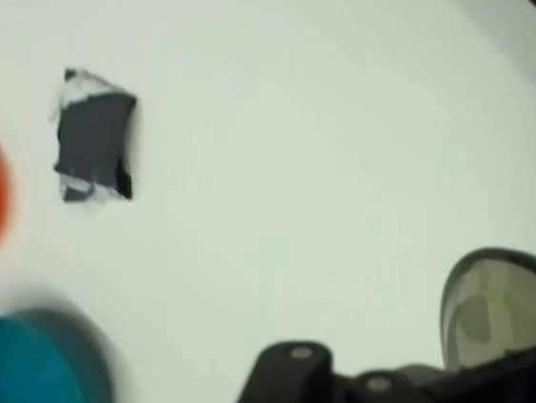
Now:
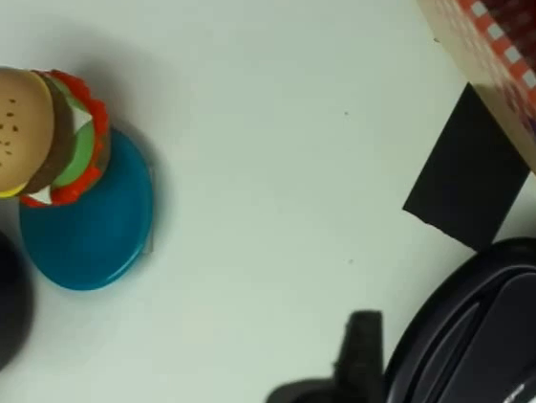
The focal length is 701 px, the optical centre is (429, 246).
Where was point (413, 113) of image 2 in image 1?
out of view
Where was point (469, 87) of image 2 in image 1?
out of view
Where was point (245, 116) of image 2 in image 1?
out of view
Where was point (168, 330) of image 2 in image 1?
out of view
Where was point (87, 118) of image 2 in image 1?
out of view
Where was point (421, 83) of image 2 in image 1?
out of view
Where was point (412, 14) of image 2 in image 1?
out of view
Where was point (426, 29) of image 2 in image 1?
out of view
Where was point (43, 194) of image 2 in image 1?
out of view
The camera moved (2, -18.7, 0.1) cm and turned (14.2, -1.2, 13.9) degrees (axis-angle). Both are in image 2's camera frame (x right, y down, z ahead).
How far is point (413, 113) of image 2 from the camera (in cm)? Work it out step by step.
In image 1: out of view, so can't triangulate
Depth by eye ≈ 36.1 cm
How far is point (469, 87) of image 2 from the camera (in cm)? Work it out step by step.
In image 1: out of view, so can't triangulate
Depth by eye ≈ 35.0 cm
